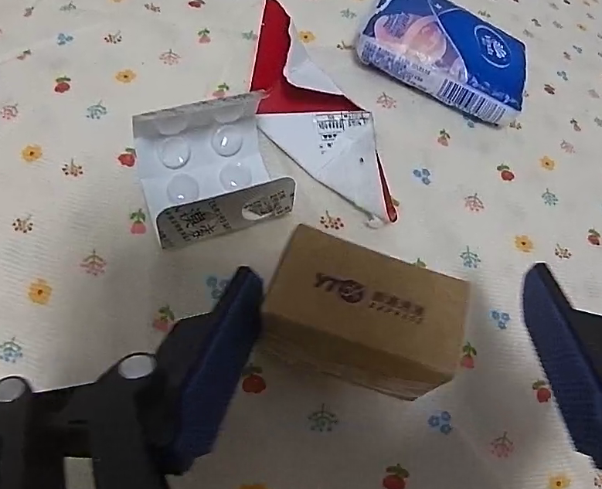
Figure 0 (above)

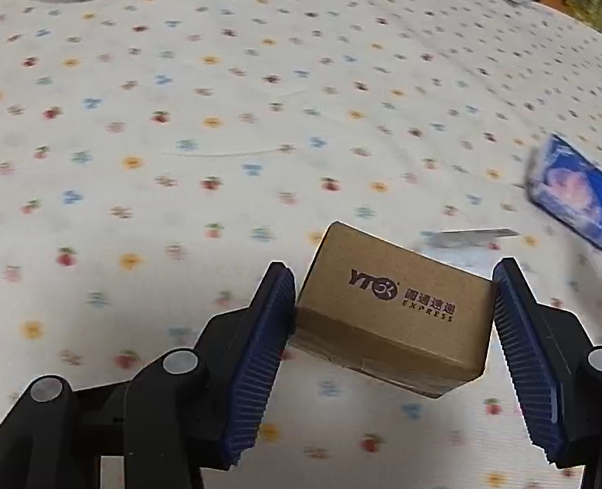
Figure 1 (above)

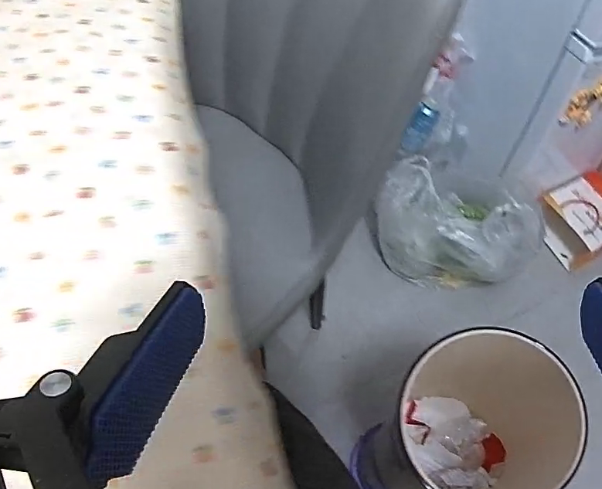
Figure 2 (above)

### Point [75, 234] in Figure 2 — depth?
0.216 m

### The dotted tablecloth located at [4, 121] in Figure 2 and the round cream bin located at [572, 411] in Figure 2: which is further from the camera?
The round cream bin

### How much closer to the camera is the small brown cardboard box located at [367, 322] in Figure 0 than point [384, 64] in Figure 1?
0.194 m

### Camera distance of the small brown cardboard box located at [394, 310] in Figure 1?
0.107 m

